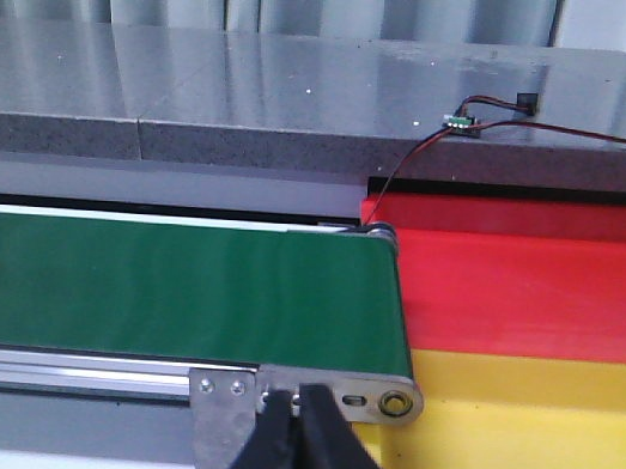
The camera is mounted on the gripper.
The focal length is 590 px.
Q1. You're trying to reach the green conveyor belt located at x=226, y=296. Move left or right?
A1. left

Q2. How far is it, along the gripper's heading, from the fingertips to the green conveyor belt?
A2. 0.220 metres

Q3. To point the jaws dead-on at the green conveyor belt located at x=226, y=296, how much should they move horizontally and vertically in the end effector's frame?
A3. left: 0.043 metres, then down: 0.063 metres

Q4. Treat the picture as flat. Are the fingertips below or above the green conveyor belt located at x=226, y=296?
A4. below

